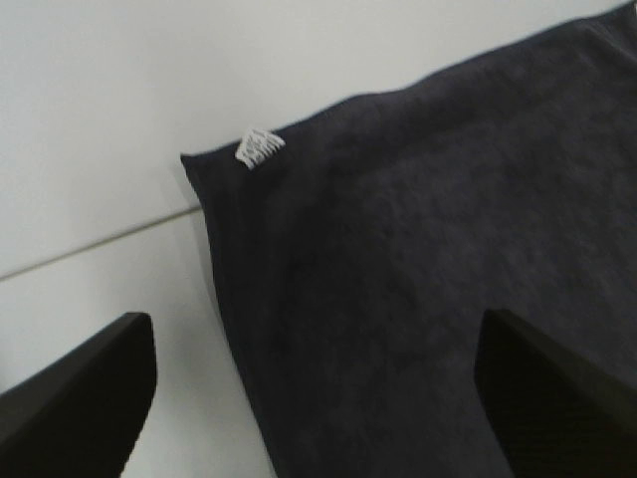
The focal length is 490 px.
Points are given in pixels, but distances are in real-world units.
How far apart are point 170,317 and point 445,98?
207 mm

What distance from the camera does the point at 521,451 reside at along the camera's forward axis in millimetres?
101

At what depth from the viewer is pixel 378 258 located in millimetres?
271

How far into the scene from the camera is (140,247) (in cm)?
26.0

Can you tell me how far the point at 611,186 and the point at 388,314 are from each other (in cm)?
16.2

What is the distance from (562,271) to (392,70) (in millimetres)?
157

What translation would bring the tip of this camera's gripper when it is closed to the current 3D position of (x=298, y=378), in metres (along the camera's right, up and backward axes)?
(-0.009, -0.049, -0.127)

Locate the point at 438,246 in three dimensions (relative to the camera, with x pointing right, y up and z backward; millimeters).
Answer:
(69, -16, -278)

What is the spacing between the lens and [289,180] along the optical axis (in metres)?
0.278

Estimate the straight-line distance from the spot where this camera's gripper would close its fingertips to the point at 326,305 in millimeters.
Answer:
140

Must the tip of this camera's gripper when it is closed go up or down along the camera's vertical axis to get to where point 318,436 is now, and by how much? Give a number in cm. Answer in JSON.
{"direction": "down", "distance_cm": 7.5}

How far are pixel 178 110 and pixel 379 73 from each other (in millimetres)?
126

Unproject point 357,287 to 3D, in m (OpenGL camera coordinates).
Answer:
(0.022, -0.038, -0.265)

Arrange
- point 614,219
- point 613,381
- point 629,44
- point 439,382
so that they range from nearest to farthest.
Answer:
1. point 613,381
2. point 439,382
3. point 614,219
4. point 629,44

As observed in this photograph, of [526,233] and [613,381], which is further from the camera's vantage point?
[526,233]

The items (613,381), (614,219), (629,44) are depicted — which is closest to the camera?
(613,381)

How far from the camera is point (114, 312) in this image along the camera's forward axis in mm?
249

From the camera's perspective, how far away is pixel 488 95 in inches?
12.26

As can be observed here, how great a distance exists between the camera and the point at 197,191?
0.888ft

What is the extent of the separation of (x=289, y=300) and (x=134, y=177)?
0.356 feet

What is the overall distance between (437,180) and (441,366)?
4.15 inches

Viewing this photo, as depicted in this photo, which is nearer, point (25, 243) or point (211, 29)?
point (25, 243)

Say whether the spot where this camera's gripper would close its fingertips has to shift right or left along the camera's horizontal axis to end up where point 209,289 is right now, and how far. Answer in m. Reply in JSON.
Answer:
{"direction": "left", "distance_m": 0.056}

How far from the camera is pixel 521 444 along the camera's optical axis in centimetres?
10.1

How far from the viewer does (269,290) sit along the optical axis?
25.9 cm

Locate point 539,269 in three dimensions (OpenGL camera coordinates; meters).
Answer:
(0.126, -0.029, -0.279)
